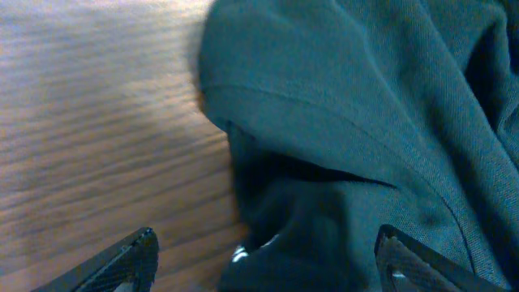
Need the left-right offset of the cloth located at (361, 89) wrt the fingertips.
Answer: 5.2 cm right
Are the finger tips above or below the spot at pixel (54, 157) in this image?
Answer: below
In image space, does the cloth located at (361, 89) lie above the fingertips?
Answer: yes
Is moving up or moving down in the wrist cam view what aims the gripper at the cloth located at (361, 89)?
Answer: up
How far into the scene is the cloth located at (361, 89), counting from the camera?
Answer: 13.5 cm
